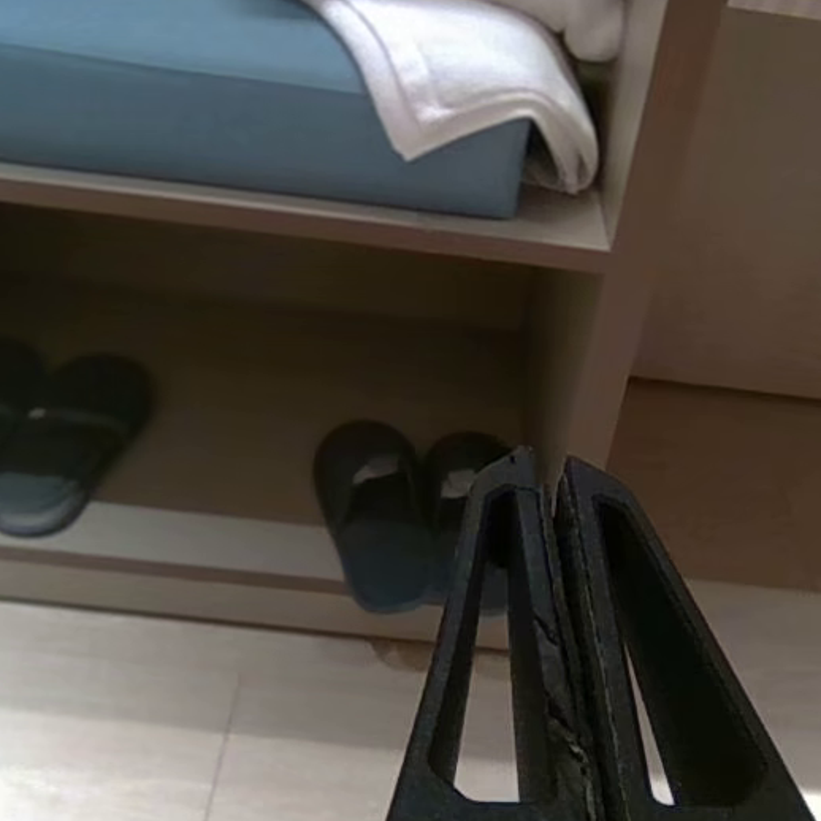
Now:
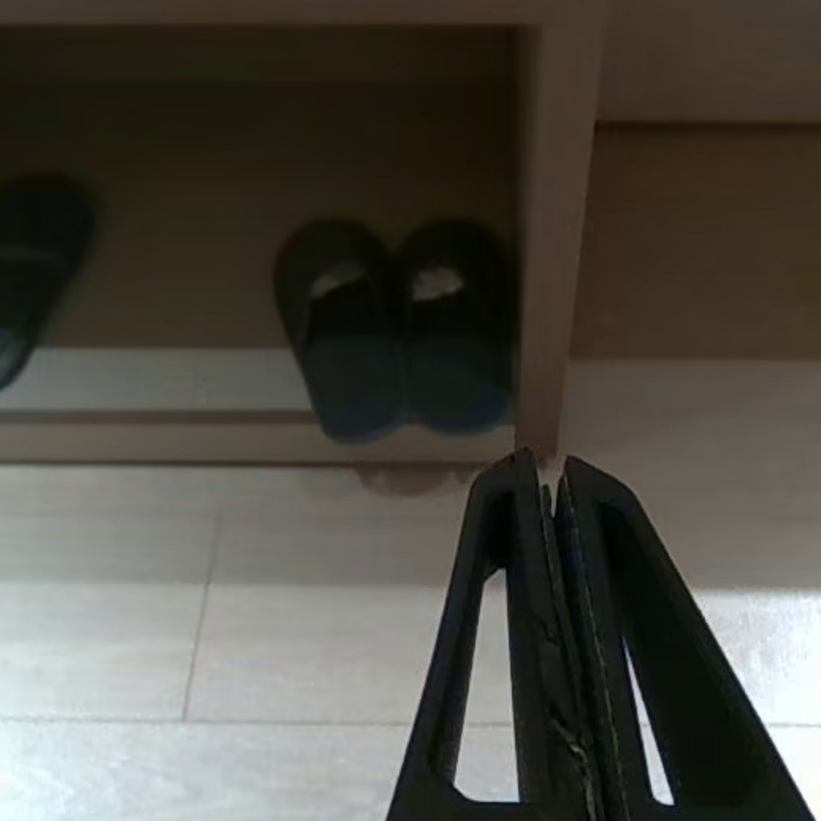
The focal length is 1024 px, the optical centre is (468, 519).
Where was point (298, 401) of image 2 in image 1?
[332, 572]
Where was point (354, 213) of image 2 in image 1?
[386, 420]
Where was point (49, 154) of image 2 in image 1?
[116, 340]
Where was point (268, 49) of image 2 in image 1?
[319, 279]
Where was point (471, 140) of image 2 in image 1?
[490, 372]
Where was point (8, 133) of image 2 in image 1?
[80, 319]
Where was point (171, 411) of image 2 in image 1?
[214, 569]
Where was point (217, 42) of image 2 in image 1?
[276, 267]
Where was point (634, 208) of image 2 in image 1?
[625, 445]
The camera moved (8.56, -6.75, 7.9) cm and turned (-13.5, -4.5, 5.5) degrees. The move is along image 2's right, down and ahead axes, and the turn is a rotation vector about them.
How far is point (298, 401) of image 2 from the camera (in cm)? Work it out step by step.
In image 1: (332, 572)
Lens distortion: small
Corrected for the turn = (332, 572) rotated by (13.5, 4.5, -5.5) degrees = (406, 338)
Parallax in x = 406 − 298 = 108 px
Pixels from centre = 406 − 468 = -62 px
Depth = (focal length × move right − pixels from centre × move ahead) ÷ parallax = (1024 × 8.56 − (-62) × 7.9) ÷ 108 = (8765.44 − (-489.8)) ÷ 108 = 9255.24 ÷ 108 = 85.7 cm
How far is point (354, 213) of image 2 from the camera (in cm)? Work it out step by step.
In image 1: (386, 420)
Lens distortion: small
Corrected for the turn = (386, 420) rotated by (13.5, 4.5, -5.5) degrees = (443, 172)
Parallax in x = 443 − 354 = 89 px
Pixels from centre = 443 − 468 = -25 px
Depth = (focal length × move right − pixels from centre × move ahead) ÷ parallax = (1024 × 8.56 − (-25) × 7.9) ÷ 89 = (8765.44 − (-197.5)) ÷ 89 = 8962.94 ÷ 89 = 100.7 cm
